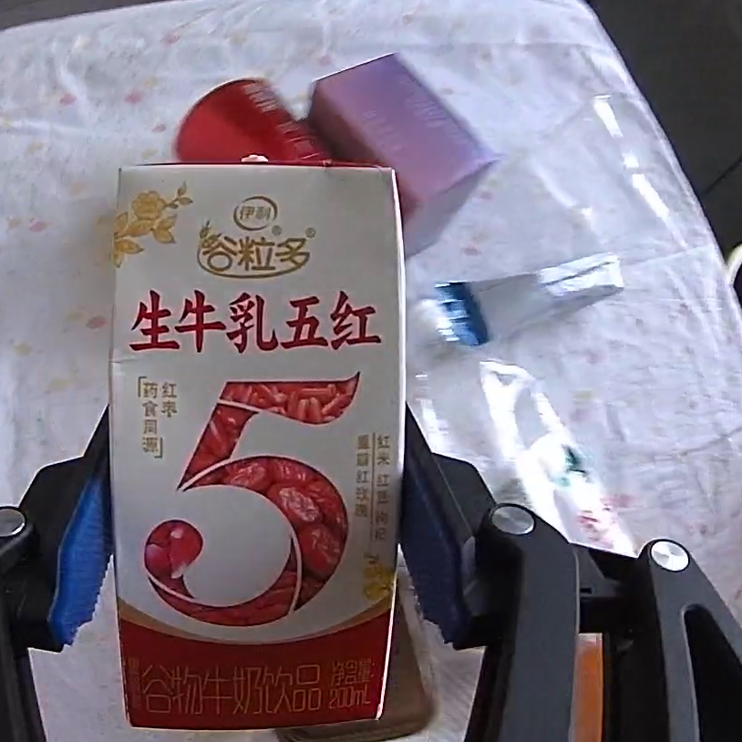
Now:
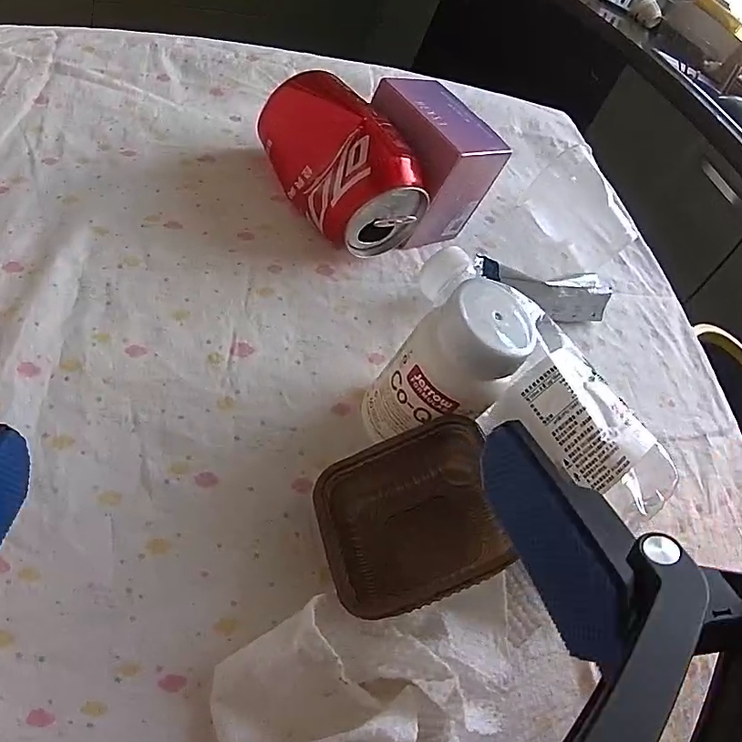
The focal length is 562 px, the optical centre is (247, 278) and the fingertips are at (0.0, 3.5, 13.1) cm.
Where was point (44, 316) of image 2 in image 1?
out of view
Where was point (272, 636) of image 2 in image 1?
out of view
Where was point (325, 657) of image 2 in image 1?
out of view
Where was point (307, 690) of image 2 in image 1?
out of view
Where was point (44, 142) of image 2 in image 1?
out of view
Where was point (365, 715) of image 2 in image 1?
out of view
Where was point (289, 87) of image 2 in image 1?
[205, 111]
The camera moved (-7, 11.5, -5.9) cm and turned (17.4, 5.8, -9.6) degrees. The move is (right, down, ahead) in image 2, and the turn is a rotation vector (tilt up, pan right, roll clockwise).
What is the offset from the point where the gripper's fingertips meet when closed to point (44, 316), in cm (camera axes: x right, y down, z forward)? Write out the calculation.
Match in image 1: out of view, so can't triangulate
Depth ≈ 24.7 cm
Right of the camera ≈ -9.4 cm
Down from the camera ≈ 1.8 cm
From the fingertips = (right, down, depth) − fingertips = (-9.4, 1.8, 24.7) − (0.0, 3.5, 13.1) = (-9.4, -1.7, 11.6) cm
Is that point where the fingertips would close? no
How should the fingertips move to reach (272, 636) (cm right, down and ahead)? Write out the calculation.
Match in image 1: out of view, so can't triangulate
Depth ≈ 16.3 cm
Right of the camera ≈ 0.8 cm
Down from the camera ≈ 12.2 cm
From the fingertips = (right, down, depth) − fingertips = (0.8, 12.2, 16.3) − (0.0, 3.5, 13.1) = (0.8, 8.7, 3.2) cm
Is that point where the fingertips would close? no
